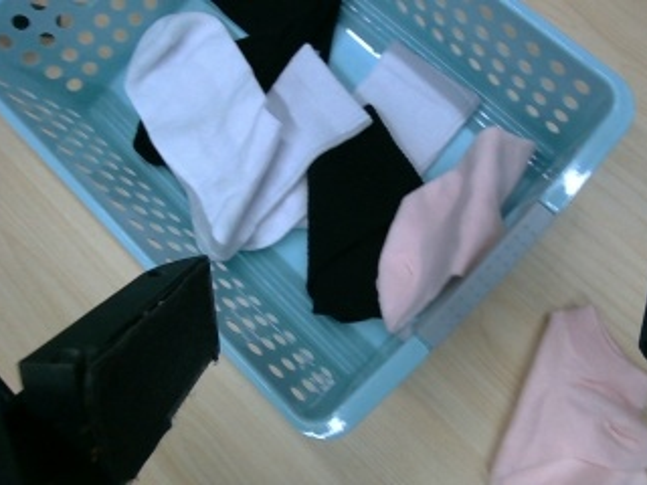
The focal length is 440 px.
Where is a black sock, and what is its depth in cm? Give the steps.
Position in the image: (362, 176)
Edges: (321, 312), (382, 124)
Span in the image = sqrt((382 - 321)**2 + (312 - 124)**2) = 198 px
Physical span ~ 12.1 cm
Distance from the camera = focal length * physical span / span in the image = 440 * 12.1 / 198 = 26.9 cm
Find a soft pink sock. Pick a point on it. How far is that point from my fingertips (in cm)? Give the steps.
Where the fingertips would meet: pixel (424, 268), depth ~ 11.2 cm
Soft pink sock: pixel (435, 255), depth ~ 22.7 cm
Ahead = object depth - fingertip depth = 22.7 - 11.2 = 11.5 cm
Right of the fingertips ~ 1.5 cm
Down from the fingertips ~ 0.0 cm
Distance = sqrt(ahead**2 + right**2 + down**2) = sqrt(11.5**2 + 1.5**2 + 0.0**2) = 11.6 cm
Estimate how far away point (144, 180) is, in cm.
28.8
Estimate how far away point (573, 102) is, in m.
0.22
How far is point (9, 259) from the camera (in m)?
0.31
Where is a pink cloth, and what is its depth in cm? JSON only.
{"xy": [579, 439], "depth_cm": 24.4}
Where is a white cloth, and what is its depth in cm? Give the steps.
Position in the image: (423, 106)
Edges: (370, 72), (452, 138)
Span in the image = sqrt((452 - 370)**2 + (138 - 72)**2) = 105 px
Physical span ~ 7.0 cm
Distance from the camera = focal length * physical span / span in the image = 440 * 7.0 / 105 = 29.3 cm
